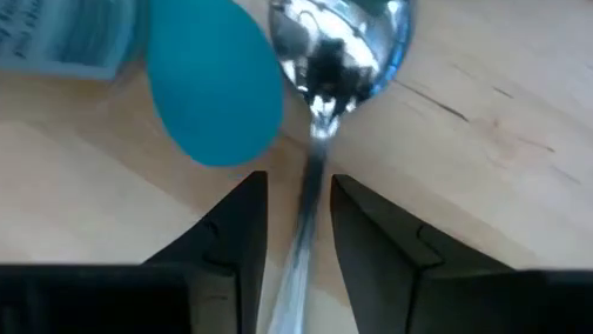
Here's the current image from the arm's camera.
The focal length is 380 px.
Query: If both were identical tools, which would look larger to this wrist camera, the blue-labelled jar at (8, 5) or the metal spoon at (342, 9)?
Result: the blue-labelled jar
Query: If you read the image row by row starting at the top edge, which of the blue spoon at (208, 77) or the metal spoon at (342, 9) comes up first?
Result: the metal spoon
Query: Facing the camera, which way do I nudge the metal spoon at (342, 9) so it gets nearer the blue-labelled jar at (8, 5), my left or right?
Result: right
Query: Which way would a fan aimed from the blue spoon at (208, 77) at the metal spoon at (342, 9) push the air, right or left as seen by the camera?
Result: right
Query: Of the blue spoon at (208, 77) and the blue-labelled jar at (8, 5), how many sit further left in the photo than the blue-labelled jar at (8, 5): none or one?
Result: none
Query: If the blue-labelled jar at (8, 5) and the blue spoon at (208, 77) swapped places, would the blue-labelled jar at (8, 5) look smaller to the camera afterward?
Result: yes
